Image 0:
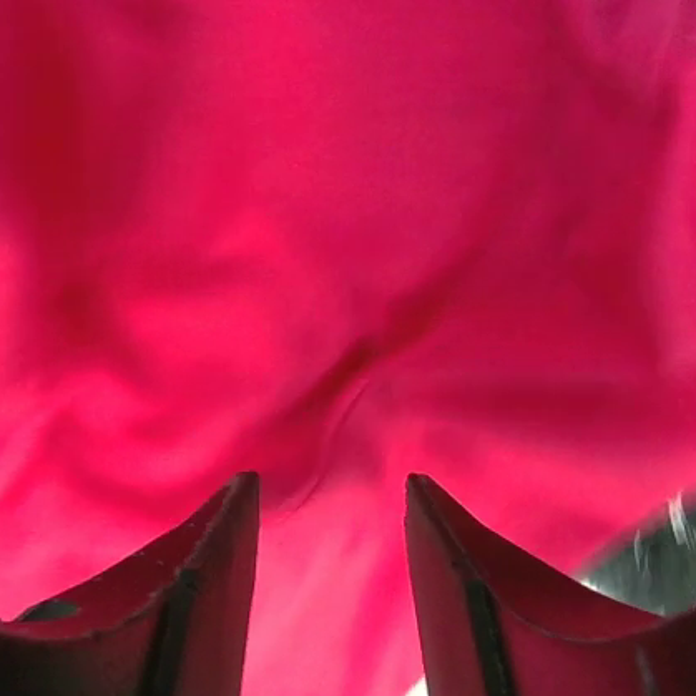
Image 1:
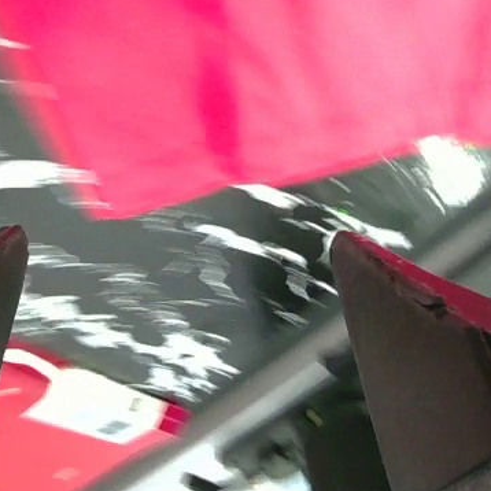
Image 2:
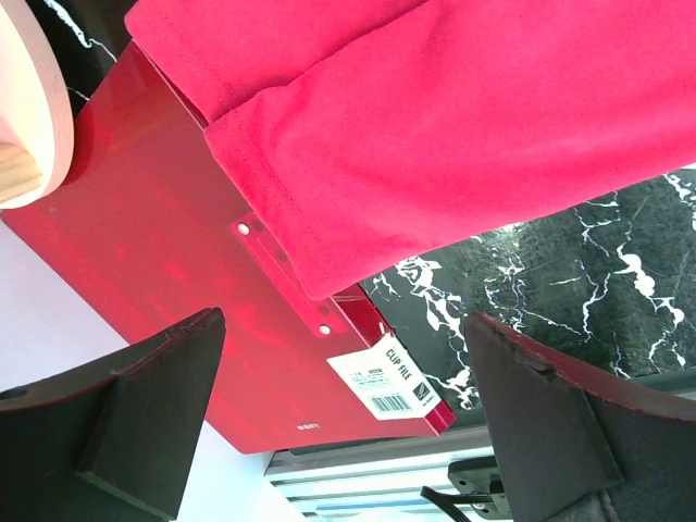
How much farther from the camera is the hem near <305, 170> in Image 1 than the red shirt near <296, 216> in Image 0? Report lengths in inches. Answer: 4.3 inches.
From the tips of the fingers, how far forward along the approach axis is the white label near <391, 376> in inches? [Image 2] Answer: 2.0 inches.
